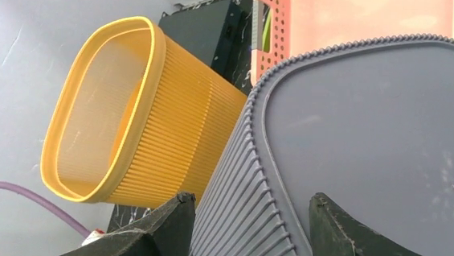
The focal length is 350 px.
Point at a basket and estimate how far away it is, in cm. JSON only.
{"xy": [147, 111], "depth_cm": 39.7}
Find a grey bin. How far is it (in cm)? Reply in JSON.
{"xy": [388, 121], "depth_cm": 18.2}
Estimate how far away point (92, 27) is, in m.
0.872
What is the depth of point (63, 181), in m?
0.501
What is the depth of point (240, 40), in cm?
79.2
